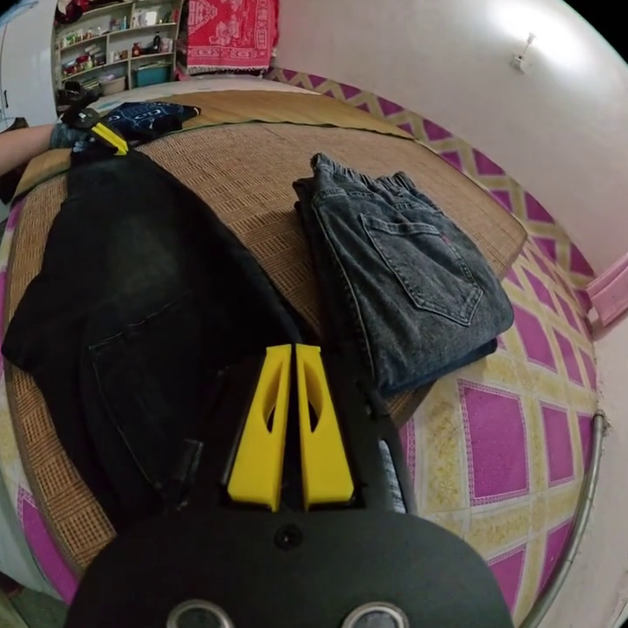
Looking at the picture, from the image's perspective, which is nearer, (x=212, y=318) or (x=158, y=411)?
(x=158, y=411)

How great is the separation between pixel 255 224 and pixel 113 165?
0.47 m

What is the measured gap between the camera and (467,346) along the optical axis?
11.46 inches

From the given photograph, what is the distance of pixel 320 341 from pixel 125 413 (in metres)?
0.24

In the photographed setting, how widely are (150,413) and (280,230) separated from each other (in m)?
0.35

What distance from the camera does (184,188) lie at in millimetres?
430

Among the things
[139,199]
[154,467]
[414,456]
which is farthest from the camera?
[139,199]

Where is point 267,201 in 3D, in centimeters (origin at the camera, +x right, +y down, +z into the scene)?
(-9.2, -23.3, 47.6)

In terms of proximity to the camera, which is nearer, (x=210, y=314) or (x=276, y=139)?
(x=210, y=314)

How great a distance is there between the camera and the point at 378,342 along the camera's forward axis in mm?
251

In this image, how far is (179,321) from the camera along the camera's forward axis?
265 millimetres

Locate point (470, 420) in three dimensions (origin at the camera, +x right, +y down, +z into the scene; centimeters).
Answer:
(24.8, 15.6, 31.6)

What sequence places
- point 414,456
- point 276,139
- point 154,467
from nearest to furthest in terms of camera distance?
point 154,467 < point 414,456 < point 276,139

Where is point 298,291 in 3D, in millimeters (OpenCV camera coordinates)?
(-22, -33, 358)

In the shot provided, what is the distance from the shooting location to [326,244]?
318 millimetres

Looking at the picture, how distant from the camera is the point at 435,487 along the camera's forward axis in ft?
0.80

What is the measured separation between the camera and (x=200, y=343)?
0.842 feet

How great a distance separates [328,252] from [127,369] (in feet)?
0.92

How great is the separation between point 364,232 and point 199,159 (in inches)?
19.84

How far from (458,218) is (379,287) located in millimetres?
711

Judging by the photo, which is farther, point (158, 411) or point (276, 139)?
point (276, 139)

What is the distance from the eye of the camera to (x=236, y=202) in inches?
17.88

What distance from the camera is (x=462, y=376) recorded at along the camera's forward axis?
35.9 cm
